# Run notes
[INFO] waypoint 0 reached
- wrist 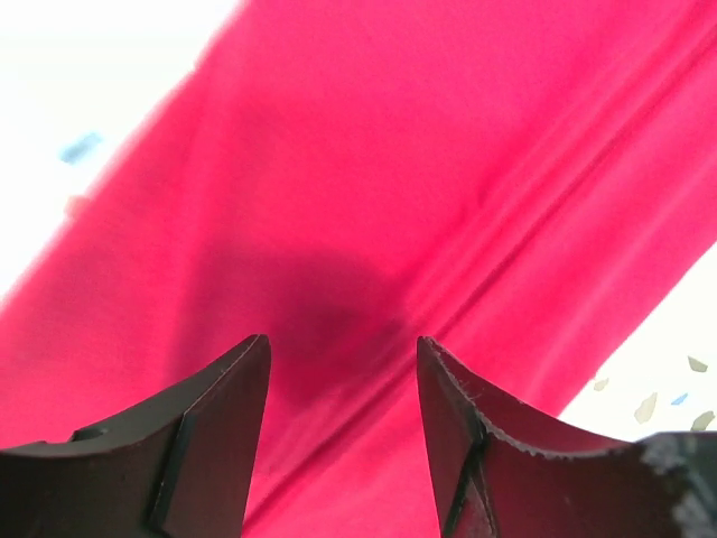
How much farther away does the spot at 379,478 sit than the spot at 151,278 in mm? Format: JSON {"value_mm": 41}
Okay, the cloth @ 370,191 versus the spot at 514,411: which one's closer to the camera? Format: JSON {"value": "spot at 514,411"}
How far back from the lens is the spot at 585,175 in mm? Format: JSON {"value_mm": 170}
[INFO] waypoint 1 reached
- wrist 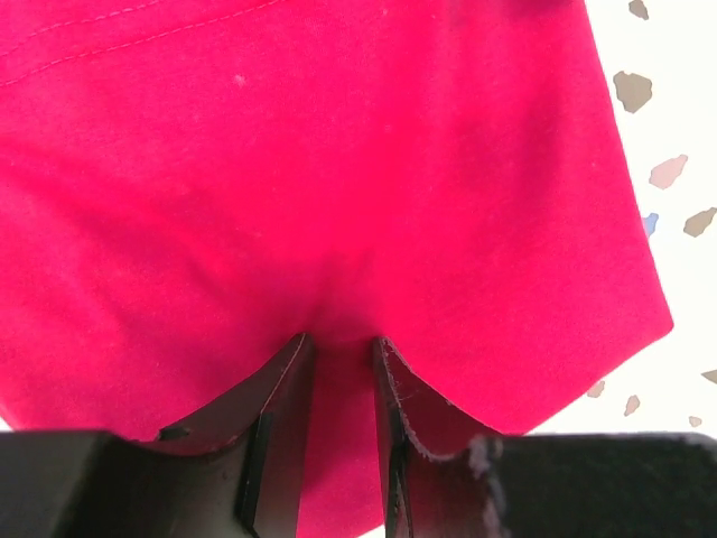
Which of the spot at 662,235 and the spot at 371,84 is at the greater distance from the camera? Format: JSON {"value": "spot at 662,235"}
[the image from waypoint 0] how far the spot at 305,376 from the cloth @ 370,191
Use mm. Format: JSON {"value_mm": 77}
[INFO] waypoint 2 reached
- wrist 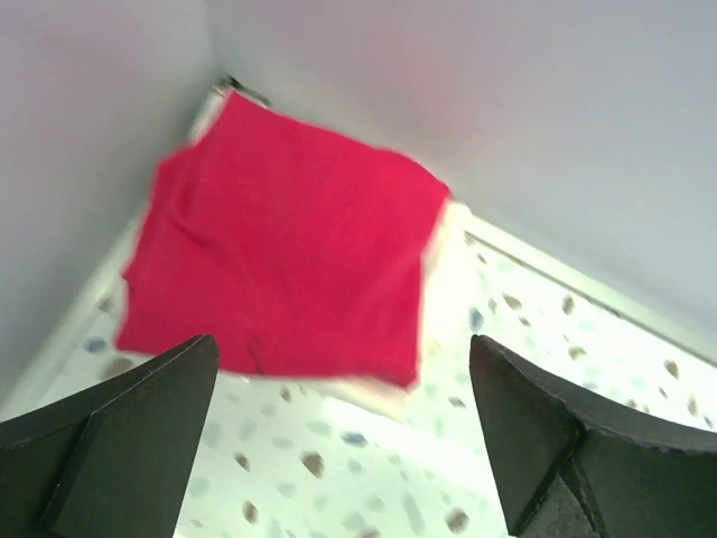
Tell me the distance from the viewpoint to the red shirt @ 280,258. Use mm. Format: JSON {"value_mm": 337}
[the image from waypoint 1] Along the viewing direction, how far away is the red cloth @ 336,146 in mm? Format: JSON {"value_mm": 136}
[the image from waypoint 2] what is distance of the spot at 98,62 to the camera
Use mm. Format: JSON {"value_mm": 275}
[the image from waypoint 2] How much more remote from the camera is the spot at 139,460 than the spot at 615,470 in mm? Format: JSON {"value_mm": 32}
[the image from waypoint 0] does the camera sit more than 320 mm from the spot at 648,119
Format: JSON {"value": false}
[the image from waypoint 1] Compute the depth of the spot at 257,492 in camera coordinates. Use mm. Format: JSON {"value_mm": 70}
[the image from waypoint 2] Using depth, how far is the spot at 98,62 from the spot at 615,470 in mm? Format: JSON {"value_mm": 338}
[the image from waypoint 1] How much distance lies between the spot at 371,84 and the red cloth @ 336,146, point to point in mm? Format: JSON {"value_mm": 21}
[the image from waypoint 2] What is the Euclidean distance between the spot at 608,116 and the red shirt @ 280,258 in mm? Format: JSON {"value_mm": 247}
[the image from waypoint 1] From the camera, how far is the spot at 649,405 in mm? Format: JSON {"value_mm": 206}
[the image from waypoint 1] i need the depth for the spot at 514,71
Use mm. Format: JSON {"value_mm": 143}
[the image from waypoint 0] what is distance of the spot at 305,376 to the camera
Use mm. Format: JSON {"value_mm": 173}
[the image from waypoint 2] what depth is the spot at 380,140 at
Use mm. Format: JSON {"value_mm": 419}
